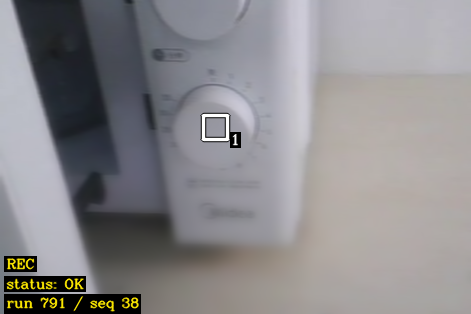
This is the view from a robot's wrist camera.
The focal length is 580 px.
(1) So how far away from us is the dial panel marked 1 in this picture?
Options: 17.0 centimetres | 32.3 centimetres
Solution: 32.3 centimetres
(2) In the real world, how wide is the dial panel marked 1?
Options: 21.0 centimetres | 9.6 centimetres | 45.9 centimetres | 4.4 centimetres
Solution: 4.4 centimetres
